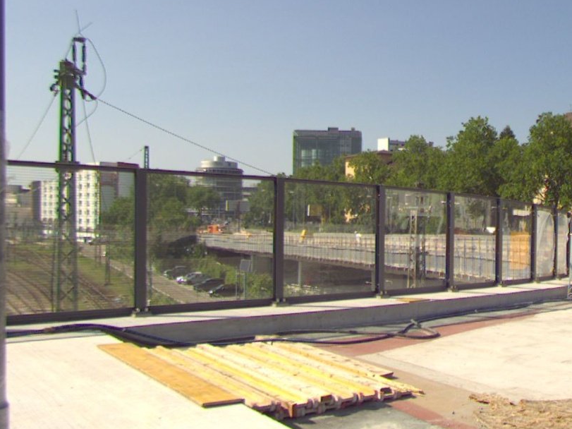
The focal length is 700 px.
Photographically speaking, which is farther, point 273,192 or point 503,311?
point 503,311

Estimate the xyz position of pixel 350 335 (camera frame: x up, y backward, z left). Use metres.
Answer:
(-1.58, -9.48, -0.89)

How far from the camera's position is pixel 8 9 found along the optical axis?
4.30 metres

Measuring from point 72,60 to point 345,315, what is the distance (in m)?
12.8

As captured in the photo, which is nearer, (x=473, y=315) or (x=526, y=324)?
(x=526, y=324)

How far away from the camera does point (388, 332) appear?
31.0 ft

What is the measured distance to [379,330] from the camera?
9476 mm

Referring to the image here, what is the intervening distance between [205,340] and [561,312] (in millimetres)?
6563

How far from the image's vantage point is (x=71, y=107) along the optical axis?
20.2 m

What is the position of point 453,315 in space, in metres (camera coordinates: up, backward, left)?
(-1.62, -11.29, -2.75)

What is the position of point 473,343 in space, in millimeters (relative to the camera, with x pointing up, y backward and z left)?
(-1627, -8826, -2434)

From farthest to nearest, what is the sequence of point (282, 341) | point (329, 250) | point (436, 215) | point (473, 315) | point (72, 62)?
point (436, 215) > point (329, 250) > point (72, 62) > point (473, 315) > point (282, 341)

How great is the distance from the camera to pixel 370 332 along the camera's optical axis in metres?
9.52

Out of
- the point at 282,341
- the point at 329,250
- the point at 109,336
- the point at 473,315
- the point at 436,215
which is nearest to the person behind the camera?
the point at 109,336

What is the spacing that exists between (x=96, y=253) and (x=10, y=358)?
2.49 m

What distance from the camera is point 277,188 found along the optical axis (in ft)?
34.1

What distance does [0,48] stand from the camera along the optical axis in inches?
169

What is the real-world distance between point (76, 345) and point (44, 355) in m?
0.53

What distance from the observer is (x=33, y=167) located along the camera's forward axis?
8964 millimetres

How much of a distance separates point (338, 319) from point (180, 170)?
116 inches

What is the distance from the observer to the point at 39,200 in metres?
8.91

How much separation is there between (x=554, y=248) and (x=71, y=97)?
43.9ft

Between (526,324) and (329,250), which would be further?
(329,250)
